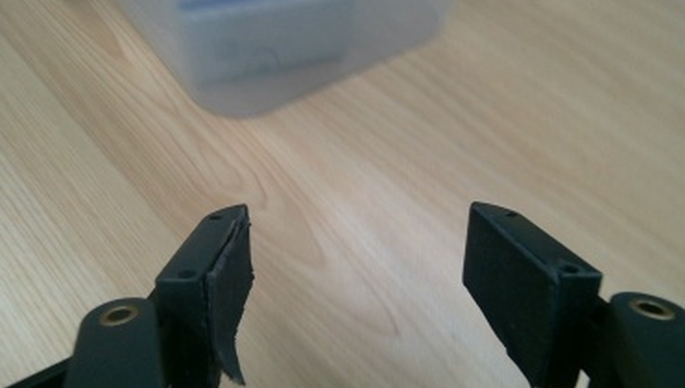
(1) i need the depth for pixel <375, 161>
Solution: Around 7.9 inches.
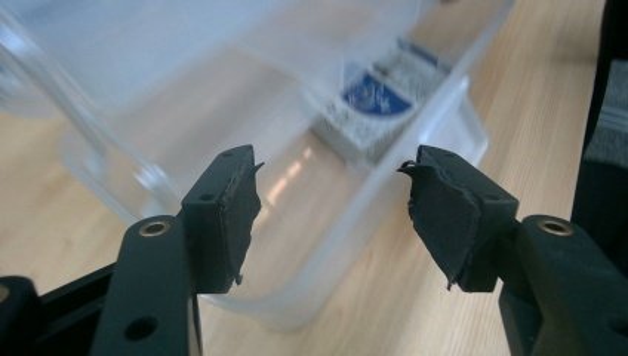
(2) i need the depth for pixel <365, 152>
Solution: Around 10.6 inches.
